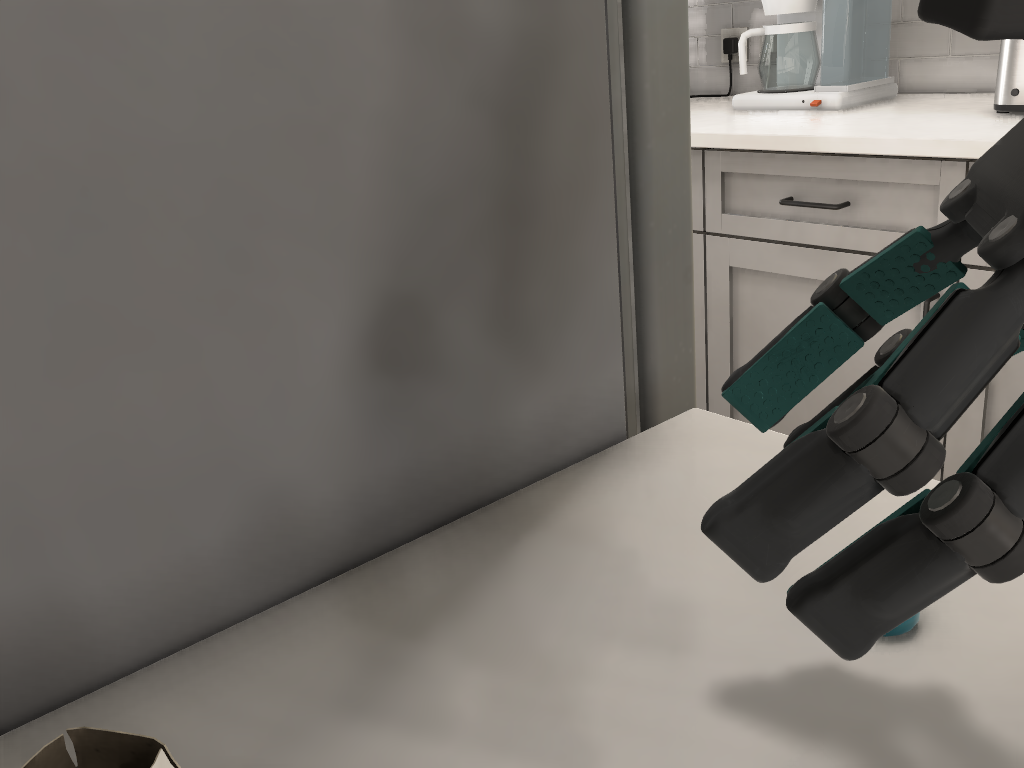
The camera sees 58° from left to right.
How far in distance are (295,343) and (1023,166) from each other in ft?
0.863

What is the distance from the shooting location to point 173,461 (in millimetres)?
356

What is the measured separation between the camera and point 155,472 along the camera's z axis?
35.2cm

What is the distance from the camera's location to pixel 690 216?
60.1 centimetres

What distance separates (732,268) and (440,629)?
5.295 ft

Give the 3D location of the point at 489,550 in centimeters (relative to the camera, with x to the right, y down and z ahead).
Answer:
(-1.0, 7.5, 42.1)

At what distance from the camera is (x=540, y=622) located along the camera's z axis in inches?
14.45

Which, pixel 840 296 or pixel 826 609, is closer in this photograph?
pixel 826 609

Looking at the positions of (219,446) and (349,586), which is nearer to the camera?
(219,446)

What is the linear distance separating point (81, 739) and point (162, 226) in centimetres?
17.2

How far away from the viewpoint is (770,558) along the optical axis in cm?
23.1

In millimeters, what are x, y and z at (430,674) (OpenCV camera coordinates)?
(-30, 107, 343)

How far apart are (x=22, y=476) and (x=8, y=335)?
5.0cm

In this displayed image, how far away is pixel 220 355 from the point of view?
35.9 centimetres

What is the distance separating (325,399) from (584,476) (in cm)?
15.1

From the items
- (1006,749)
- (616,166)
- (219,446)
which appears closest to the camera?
(1006,749)

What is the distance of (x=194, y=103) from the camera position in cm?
33.2

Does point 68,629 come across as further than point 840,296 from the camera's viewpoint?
Yes

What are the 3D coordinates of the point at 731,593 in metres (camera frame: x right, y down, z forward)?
(0.088, 0.084, 0.374)

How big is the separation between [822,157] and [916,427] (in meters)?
1.557

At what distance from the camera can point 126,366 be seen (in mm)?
337

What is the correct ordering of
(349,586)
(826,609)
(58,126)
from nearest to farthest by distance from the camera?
(826,609)
(58,126)
(349,586)

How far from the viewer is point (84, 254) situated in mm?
319
